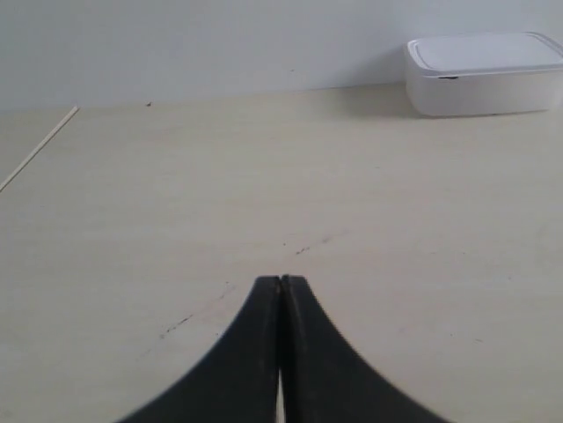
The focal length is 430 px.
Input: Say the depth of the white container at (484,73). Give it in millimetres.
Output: It's 516 millimetres away.
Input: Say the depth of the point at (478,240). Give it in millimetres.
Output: It's 372 millimetres away.
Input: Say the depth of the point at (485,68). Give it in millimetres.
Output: It's 519 millimetres away.
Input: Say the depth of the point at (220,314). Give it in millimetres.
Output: It's 336 millimetres away.
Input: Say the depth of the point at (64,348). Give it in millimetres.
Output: It's 326 millimetres away.
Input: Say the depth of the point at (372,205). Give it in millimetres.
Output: It's 425 millimetres away.
